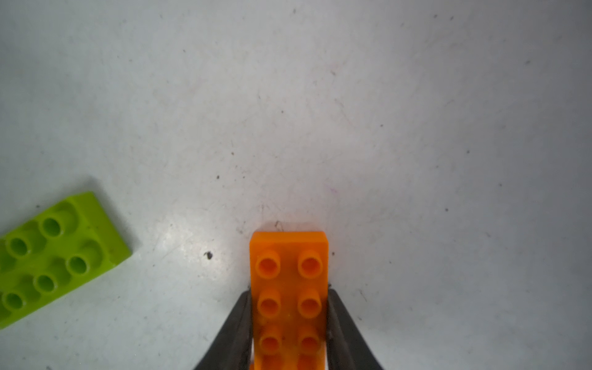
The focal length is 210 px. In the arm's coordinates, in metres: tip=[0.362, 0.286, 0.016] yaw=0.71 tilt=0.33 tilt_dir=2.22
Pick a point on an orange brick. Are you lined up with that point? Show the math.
Orange brick: at (288, 272)
Going straight down, the gripper lands at: (291, 303)
Error right in the image ≈ -0.002 m
Error up in the image ≈ 0.021 m
Image right, in the arm's axes = (cos(yaw), sin(yaw)) = (cos(0.71), sin(0.71)) = (0.758, 0.652)
Image up, in the arm's axes = (-sin(yaw), cos(yaw)) = (-0.652, 0.758)
Move = error right × image right + error up × image up = -0.002 × (0.758, 0.652) + 0.021 × (-0.652, 0.758) = (-0.015, 0.015) m
Target = tip + move = (0.362, 0.286) + (-0.015, 0.015) = (0.347, 0.301) m
Length of the move = √((-0.015)² + 0.015²) = 0.021 m
Lined up (within 0.02 m)? 0.021 ≥ 0.02, so no
